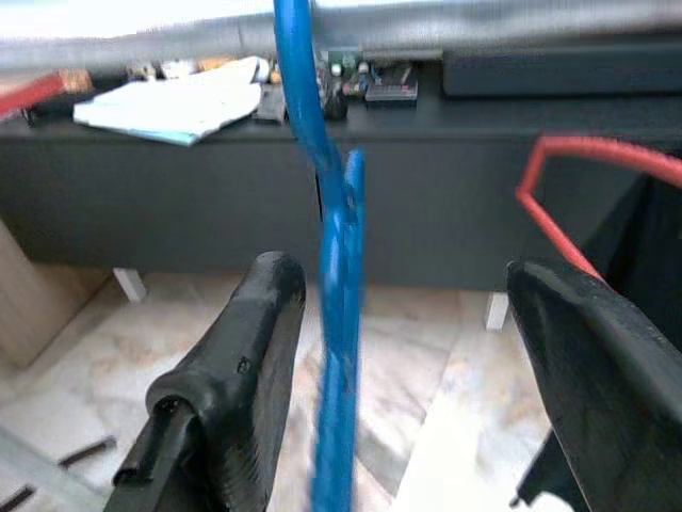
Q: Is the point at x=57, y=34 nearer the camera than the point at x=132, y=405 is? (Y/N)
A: Y
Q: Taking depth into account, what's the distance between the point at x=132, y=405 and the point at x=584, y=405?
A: Around 106.0 cm, point to point.
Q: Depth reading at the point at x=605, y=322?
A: I'd say 6.8 cm.
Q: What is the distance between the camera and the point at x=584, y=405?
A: About 7.2 cm.
